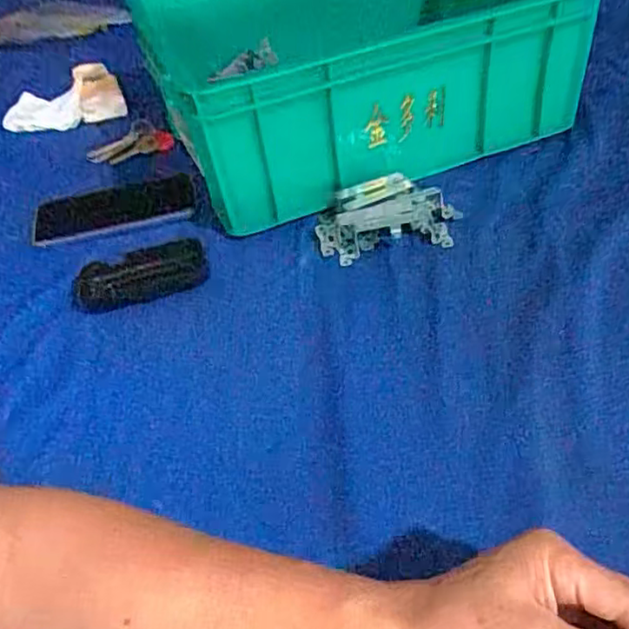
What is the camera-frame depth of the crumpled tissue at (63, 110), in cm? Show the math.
Edge pixels: (2, 122), (123, 94)
Physical span across the view ≈ 15.8 cm
Span in the image = √((123 - 2)² + (122 - 94)²) = 124 px
Focal length ≈ 630 px
Distance from the camera = focal length × physical span / span in the image = 630 × 15.8 / 124 = 80.3 cm
